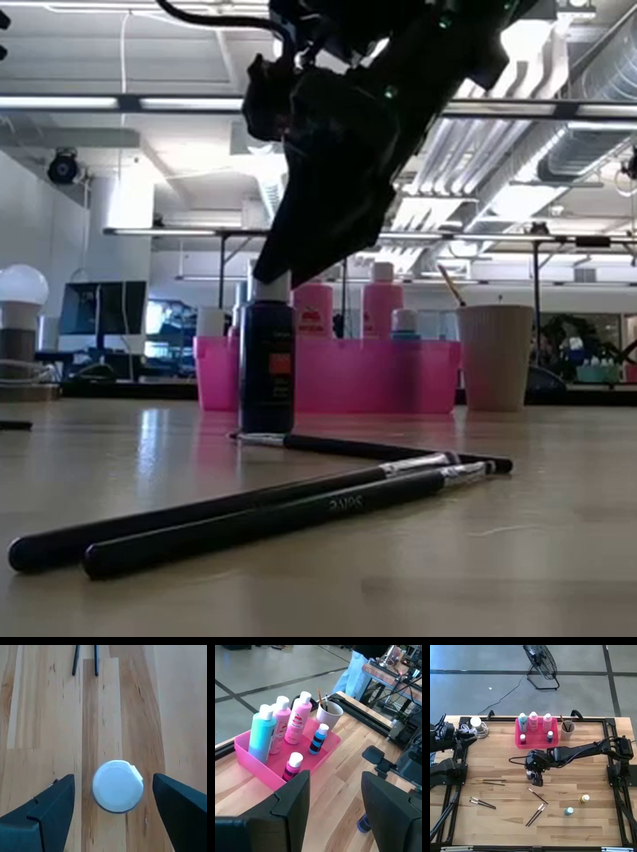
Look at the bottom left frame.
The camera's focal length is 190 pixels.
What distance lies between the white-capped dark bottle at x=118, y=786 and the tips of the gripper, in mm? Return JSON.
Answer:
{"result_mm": 12}
